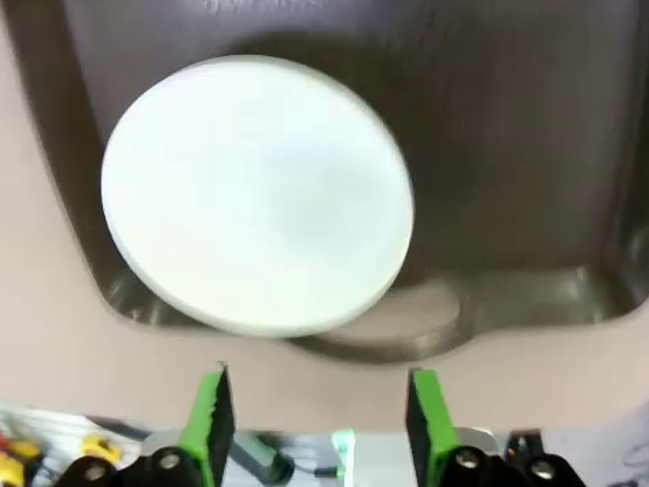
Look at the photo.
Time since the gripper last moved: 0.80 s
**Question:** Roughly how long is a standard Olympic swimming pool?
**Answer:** A standard Olympic swimming pool is 50 metres long.

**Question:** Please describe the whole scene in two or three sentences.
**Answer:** A camera looks down on a smooth, white, round dish over a dark metal basin that resembles a sink, set in a pale beige surface. Two green and black gripper fingers reach in from the bottom edge. Behind them is some blurry clutter, including a few yellow items at the lower left.

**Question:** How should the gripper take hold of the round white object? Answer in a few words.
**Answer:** Gently, by its rim.

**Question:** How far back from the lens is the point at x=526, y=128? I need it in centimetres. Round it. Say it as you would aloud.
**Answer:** Twenty centimetres

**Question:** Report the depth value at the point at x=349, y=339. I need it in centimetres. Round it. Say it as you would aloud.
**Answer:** Twenty-five centimetres

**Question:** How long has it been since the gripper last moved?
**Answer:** It has been 0.80 s since the gripper last moved.

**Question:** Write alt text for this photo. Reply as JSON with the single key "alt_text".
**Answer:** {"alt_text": "Top-down view of a round white dish over a dark metal basin, with two gripper fingers at the bottom edge"}

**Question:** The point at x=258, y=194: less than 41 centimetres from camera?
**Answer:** Yes

